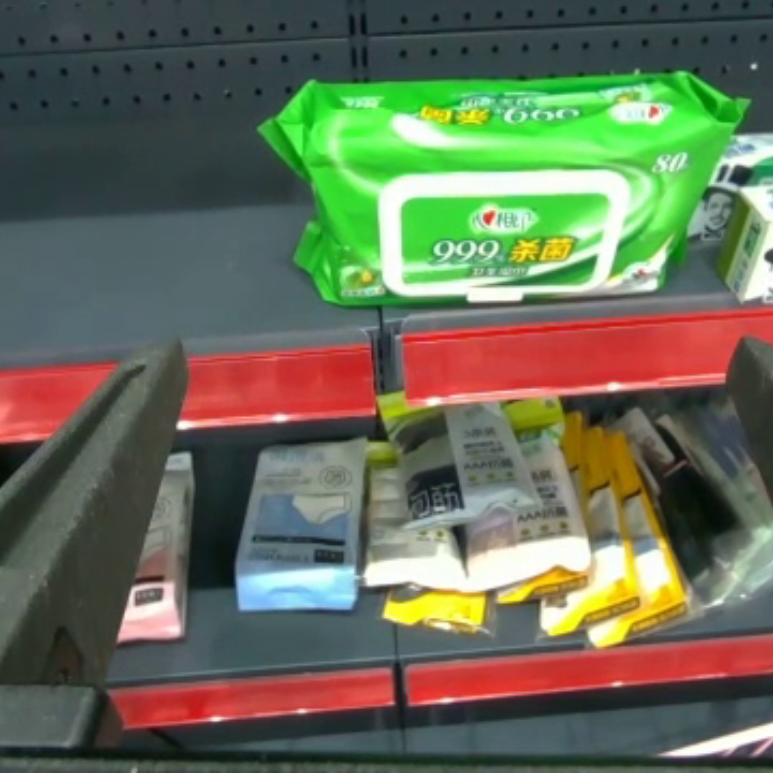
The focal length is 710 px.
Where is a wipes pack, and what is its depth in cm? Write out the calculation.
Location: (499, 183)
Edge pixels: (314, 195), (704, 184)
Size in pixels = √((704 - 314)² + (195 - 184)²) = 390 px
True size ≈ 15.4 cm
Distance = focal length × true size / size in pixels = 710 × 15.4 / 390 = 28.0 cm
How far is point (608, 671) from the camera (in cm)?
62.4
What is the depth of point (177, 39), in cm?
50.3
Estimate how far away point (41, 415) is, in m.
0.331
